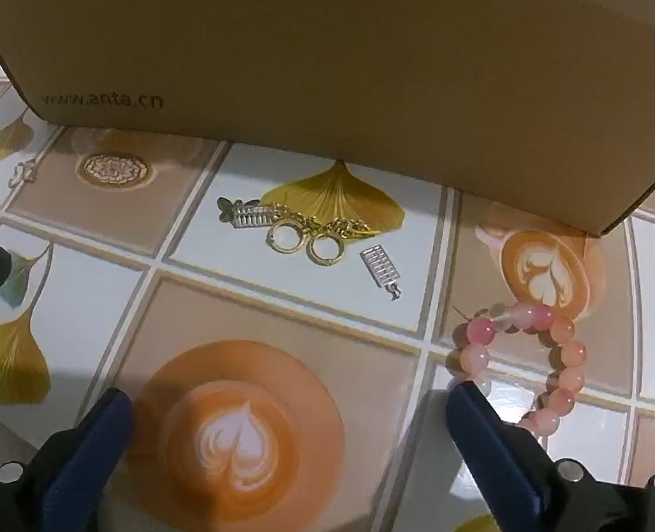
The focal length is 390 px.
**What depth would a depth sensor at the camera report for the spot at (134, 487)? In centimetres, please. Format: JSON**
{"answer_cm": 9.7}

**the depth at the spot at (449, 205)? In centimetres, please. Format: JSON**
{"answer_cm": 15.2}

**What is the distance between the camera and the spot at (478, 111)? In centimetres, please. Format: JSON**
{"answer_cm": 11.7}

